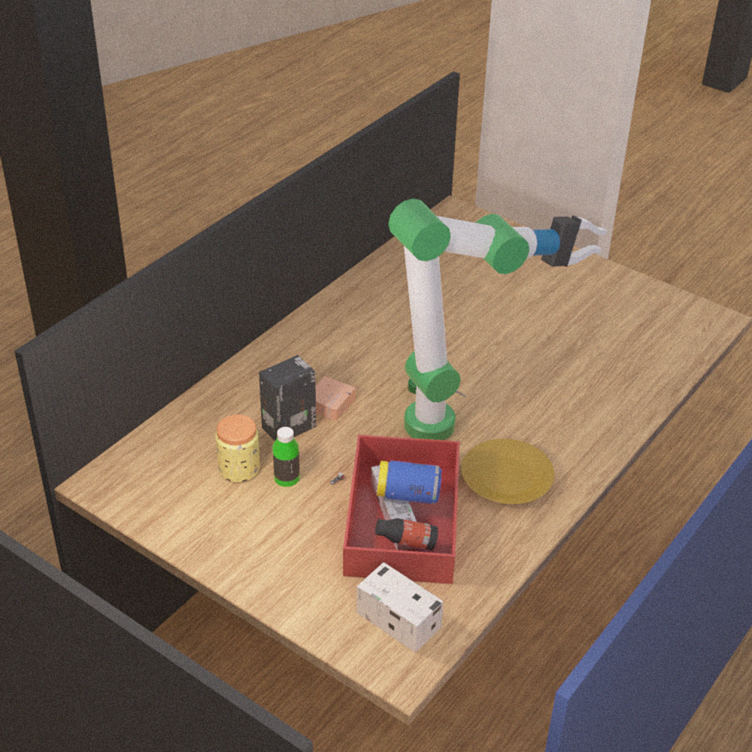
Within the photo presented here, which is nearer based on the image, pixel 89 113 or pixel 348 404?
pixel 348 404

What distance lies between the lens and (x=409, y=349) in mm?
2802

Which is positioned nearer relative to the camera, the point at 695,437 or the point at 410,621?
the point at 410,621

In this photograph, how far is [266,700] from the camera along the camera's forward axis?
2.828 metres

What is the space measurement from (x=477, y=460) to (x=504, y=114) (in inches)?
49.65

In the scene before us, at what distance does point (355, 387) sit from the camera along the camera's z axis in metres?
2.650

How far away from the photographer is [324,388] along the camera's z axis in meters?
2.646

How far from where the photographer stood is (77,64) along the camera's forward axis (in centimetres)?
310.8

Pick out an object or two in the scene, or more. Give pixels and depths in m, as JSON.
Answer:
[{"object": "box", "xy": [333, 398], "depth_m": 2.623}, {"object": "bottle", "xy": [286, 459], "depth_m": 2.417}]

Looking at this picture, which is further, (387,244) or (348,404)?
(387,244)

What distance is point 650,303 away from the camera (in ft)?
9.679

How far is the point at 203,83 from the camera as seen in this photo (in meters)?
5.082

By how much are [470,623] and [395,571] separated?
0.161m

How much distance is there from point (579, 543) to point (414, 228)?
1284 mm

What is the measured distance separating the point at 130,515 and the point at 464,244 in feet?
2.669

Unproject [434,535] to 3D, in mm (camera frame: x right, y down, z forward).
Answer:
(105, 289, 2280)

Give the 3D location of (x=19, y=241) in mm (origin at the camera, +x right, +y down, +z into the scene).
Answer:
(-994, -376, 3510)

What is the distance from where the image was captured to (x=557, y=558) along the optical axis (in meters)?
3.169
